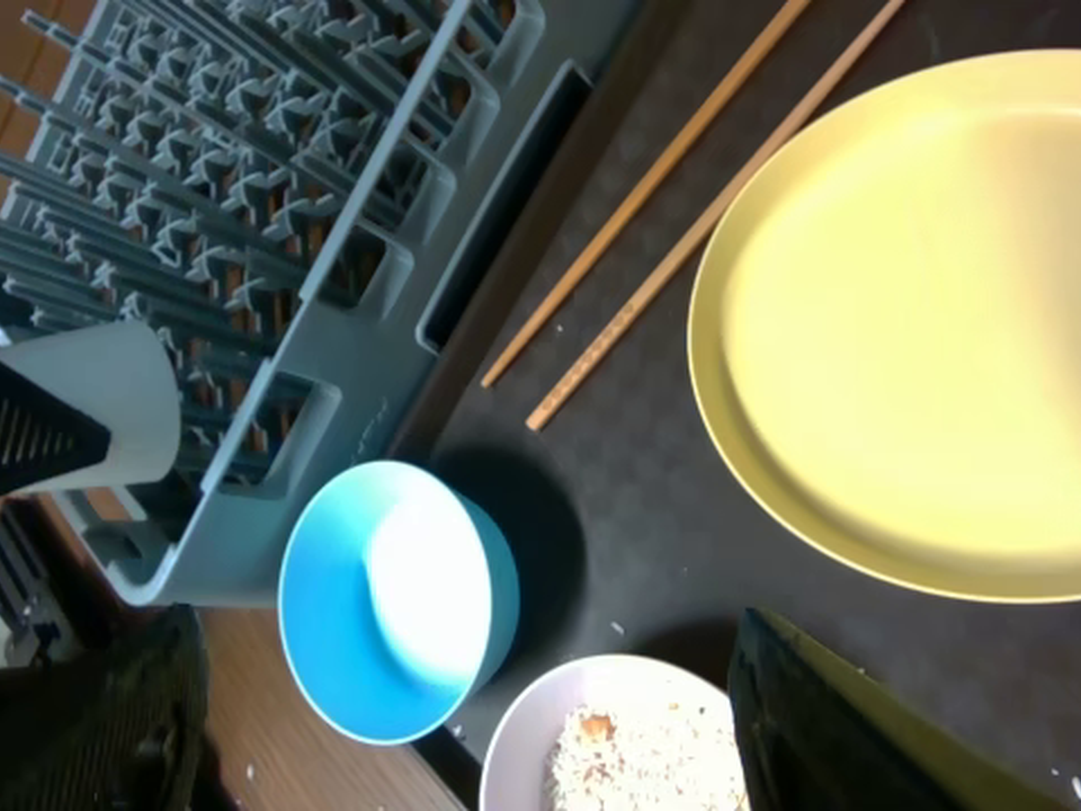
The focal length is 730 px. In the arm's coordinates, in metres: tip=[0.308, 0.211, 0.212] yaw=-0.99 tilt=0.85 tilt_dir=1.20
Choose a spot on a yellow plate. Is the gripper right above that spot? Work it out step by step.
Yellow plate: at (940, 330)
Spot straight below the gripper: (782, 610)
Error right in the image ~ 0.063 m
Error up in the image ~ 0.099 m
Image right, in the arm's axes = (cos(yaw), sin(yaw)) = (cos(-0.99), sin(-0.99)) = (0.549, -0.836)
Image up, in the arm's axes = (-sin(yaw), cos(yaw)) = (0.836, 0.549)
Move = error right * image right + error up * image up = 0.063 * (0.549, -0.836) + 0.099 * (0.836, 0.549) = (0.117, 0.002) m
Goal = tip + move = (0.308, 0.211) + (0.117, 0.002) = (0.425, 0.213) m
Distance to move = sqrt(0.117**2 + 0.002**2) = 0.117 m
Lined up (within 0.02 m)? 0.117 >= 0.02, so no
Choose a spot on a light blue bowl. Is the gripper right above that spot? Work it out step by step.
Light blue bowl: at (399, 600)
Spot straight below the gripper: (782, 610)
Error right in the image ~ -0.178 m
Error up in the image ~ -0.001 m
Image right, in the arm's axes = (cos(yaw), sin(yaw)) = (cos(-0.99), sin(-0.99)) = (0.549, -0.836)
Image up, in the arm's axes = (-sin(yaw), cos(yaw)) = (0.836, 0.549)
Move = error right * image right + error up * image up = -0.178 * (0.549, -0.836) + (-0.001) * (0.836, 0.549) = (-0.099, 0.148) m
Goal = tip + move = (0.308, 0.211) + (-0.099, 0.148) = (0.209, 0.359) m
Distance to move = sqrt((-0.099)**2 + 0.148**2) = 0.178 m
Lined up (within 0.02 m)? 0.178 >= 0.02, so no
